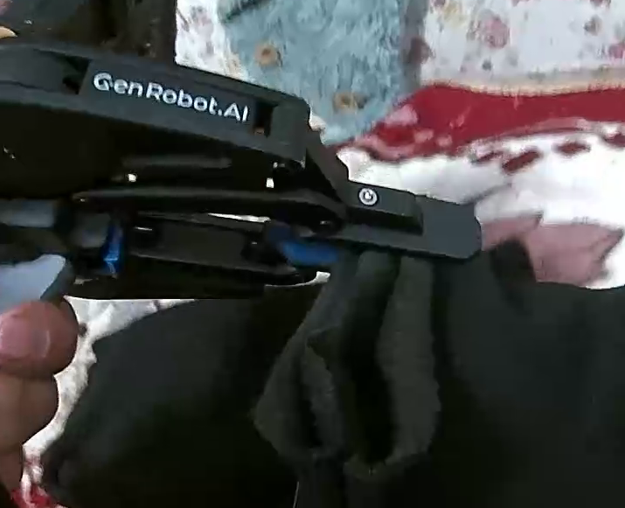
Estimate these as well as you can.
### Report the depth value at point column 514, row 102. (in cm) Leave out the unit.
41.4

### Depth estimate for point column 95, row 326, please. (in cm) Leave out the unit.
49.7

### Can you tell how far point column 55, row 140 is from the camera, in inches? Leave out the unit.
4.0

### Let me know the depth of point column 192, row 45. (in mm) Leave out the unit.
666

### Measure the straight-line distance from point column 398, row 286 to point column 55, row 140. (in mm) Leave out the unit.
100

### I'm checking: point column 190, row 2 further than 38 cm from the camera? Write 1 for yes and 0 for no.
1

